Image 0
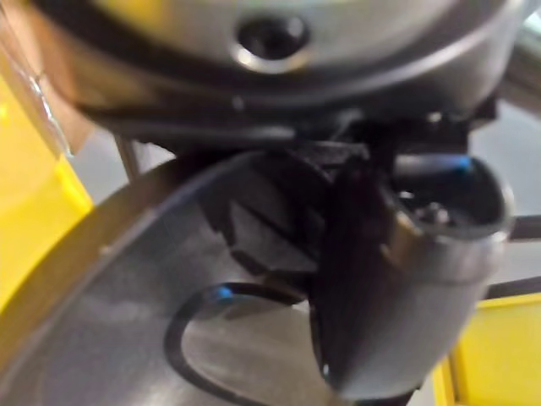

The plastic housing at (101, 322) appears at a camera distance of seven centimetres.
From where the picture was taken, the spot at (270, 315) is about ten centimetres away.
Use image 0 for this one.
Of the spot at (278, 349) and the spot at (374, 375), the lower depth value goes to the spot at (374, 375).
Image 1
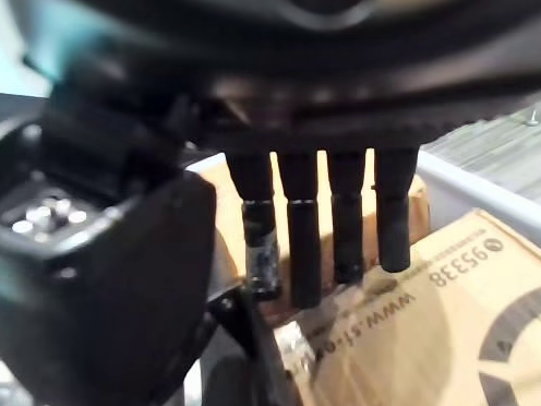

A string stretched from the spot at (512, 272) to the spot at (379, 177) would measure ten centimetres.
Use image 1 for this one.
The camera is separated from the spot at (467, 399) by eleven centimetres.
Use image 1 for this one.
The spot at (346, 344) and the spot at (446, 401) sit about four centimetres from each other.
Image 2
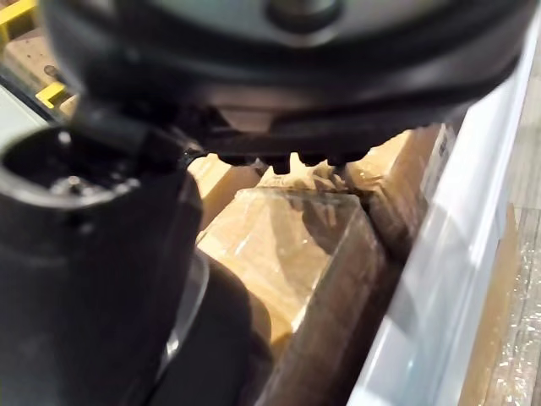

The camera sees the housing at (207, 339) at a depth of nine centimetres.
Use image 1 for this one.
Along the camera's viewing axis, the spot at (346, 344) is fourteen centimetres out.
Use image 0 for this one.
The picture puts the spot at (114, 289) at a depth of seven centimetres.
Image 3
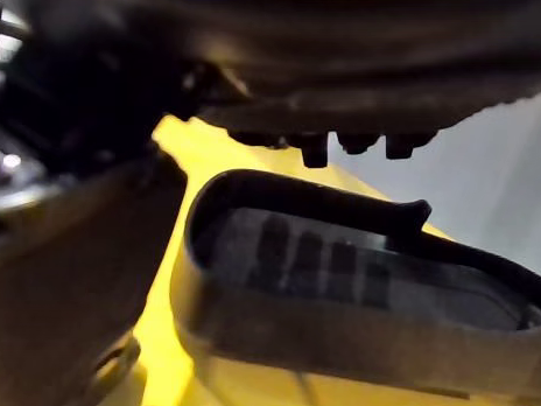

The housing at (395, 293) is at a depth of eighteen centimetres.
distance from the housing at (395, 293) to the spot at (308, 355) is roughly seven centimetres
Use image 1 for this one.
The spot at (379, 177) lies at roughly eleven centimetres from the camera.
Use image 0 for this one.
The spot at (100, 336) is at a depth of seven centimetres.
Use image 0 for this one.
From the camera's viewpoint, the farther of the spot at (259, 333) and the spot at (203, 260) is the spot at (259, 333).
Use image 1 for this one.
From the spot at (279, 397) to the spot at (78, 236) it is seven centimetres.
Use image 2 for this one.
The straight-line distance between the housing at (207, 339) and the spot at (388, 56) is nine centimetres.
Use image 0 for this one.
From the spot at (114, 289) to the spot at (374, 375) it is seven centimetres.
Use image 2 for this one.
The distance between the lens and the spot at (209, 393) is nine centimetres.
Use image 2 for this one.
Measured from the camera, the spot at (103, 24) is four centimetres away.
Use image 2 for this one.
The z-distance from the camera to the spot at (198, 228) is six centimetres.
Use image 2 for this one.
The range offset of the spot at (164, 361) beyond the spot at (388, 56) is three centimetres.
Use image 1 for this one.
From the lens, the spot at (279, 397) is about nine centimetres away.
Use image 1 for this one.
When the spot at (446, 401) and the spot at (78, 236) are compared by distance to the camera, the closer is the spot at (78, 236).
